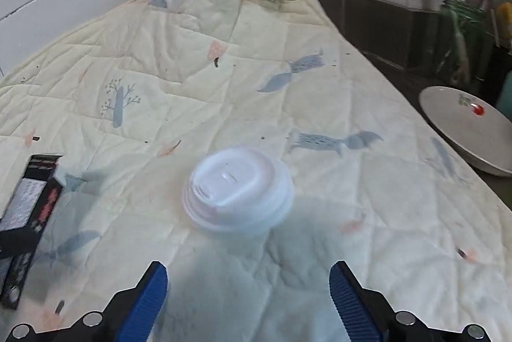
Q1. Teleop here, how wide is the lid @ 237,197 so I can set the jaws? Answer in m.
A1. approximately 0.089 m

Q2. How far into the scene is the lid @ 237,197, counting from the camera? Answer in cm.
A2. approximately 20.1 cm

